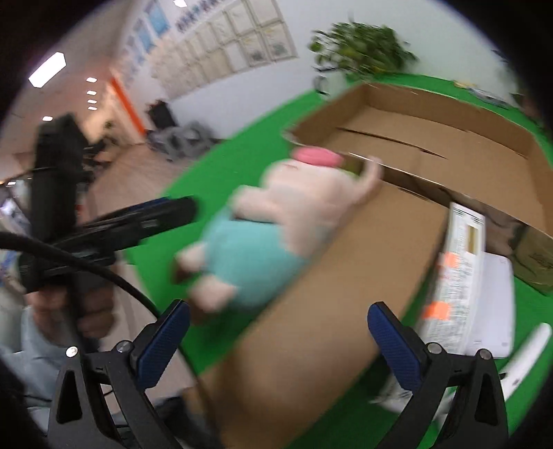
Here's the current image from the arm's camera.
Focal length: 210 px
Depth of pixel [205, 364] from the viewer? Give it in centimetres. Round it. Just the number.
21
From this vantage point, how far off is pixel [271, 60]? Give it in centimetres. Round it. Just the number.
113
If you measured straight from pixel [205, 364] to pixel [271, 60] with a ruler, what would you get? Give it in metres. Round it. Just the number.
1.70
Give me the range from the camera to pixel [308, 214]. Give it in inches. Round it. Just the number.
7
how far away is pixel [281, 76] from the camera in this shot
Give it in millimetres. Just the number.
1214
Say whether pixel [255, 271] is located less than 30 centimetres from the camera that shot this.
yes
